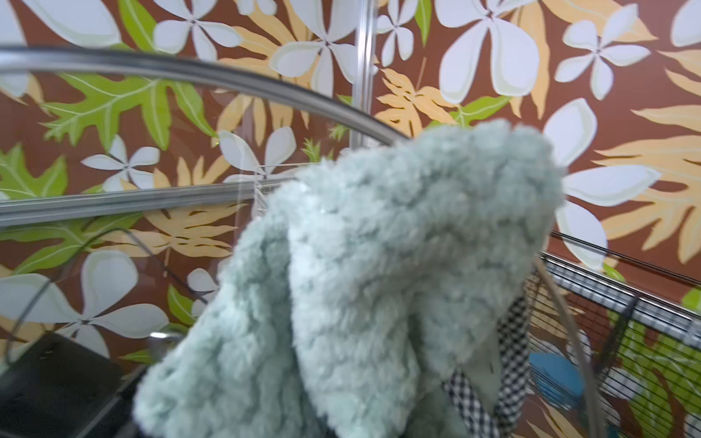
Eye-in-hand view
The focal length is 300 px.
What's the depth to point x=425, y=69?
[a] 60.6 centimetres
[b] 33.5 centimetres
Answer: a
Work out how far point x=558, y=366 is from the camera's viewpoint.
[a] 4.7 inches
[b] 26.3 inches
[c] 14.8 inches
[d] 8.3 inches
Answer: c
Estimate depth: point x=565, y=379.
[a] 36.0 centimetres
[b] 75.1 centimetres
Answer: a
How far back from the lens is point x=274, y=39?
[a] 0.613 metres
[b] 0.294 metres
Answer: a
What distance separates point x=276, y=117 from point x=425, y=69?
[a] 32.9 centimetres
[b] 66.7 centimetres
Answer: a
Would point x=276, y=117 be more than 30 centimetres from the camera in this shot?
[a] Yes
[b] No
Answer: a
